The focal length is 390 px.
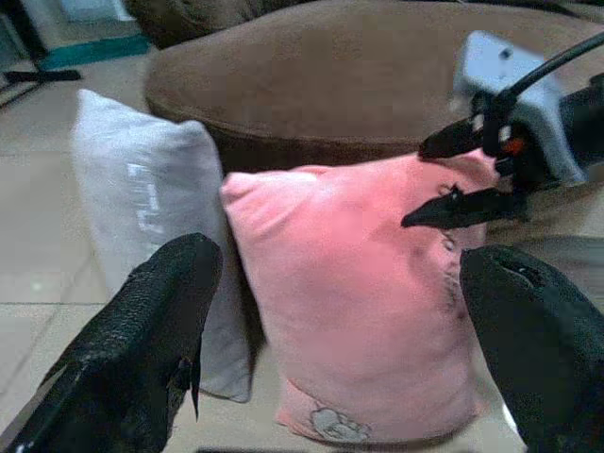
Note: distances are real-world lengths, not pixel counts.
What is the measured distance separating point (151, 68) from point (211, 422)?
532mm

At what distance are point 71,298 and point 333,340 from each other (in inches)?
24.00

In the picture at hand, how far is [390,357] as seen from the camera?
0.392m

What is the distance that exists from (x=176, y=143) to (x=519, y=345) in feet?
1.210

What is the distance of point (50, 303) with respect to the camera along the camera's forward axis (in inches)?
29.38

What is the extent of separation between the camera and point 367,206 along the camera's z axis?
1.136 feet

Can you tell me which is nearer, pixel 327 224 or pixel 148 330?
pixel 148 330

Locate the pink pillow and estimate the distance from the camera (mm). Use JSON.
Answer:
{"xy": [348, 312], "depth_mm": 378}

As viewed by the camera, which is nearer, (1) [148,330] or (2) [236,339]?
(1) [148,330]

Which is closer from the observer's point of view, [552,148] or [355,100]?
[552,148]

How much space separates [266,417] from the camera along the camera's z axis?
55.5cm

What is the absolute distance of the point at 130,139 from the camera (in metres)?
0.390

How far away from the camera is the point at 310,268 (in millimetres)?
370

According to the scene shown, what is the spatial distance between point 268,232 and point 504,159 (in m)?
0.216

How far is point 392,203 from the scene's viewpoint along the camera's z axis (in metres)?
0.343

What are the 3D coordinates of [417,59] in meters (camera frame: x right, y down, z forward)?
(0.120, -0.185, 0.424)

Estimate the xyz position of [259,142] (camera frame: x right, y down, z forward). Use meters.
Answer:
(-0.057, -0.098, 0.447)

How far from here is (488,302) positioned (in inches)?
3.54
